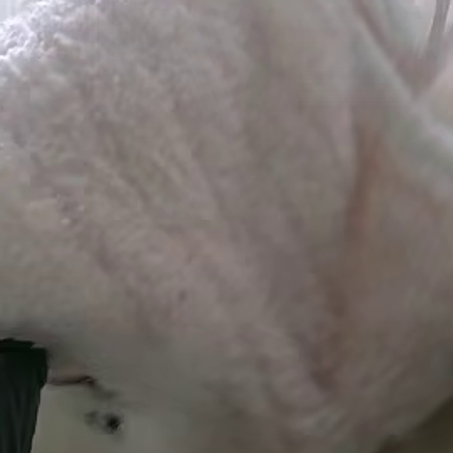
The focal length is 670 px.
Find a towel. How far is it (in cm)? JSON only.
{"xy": [210, 232], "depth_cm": 8.5}
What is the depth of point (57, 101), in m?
0.082
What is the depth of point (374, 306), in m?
0.095
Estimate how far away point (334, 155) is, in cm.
9.0
